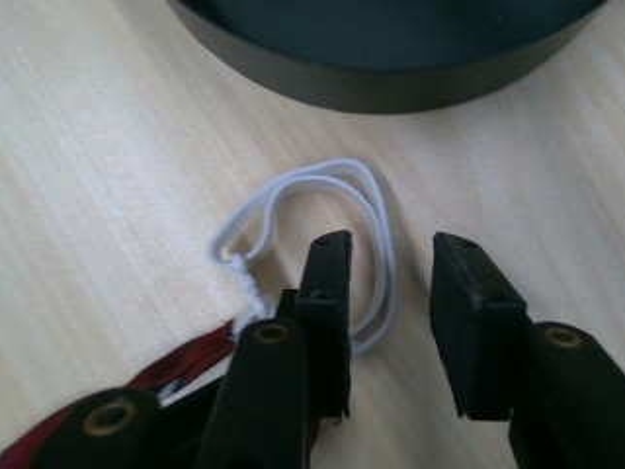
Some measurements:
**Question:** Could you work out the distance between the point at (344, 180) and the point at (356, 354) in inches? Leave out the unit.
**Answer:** 1.9

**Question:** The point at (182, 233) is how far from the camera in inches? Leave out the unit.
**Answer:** 4.9

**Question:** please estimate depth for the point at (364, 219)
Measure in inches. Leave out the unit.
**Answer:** 4.7

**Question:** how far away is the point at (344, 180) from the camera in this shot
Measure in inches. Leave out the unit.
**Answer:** 4.7

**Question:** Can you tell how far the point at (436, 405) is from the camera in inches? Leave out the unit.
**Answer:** 4.6

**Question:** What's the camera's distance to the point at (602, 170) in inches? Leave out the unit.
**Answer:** 4.5

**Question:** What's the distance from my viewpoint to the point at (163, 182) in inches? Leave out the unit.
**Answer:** 4.9

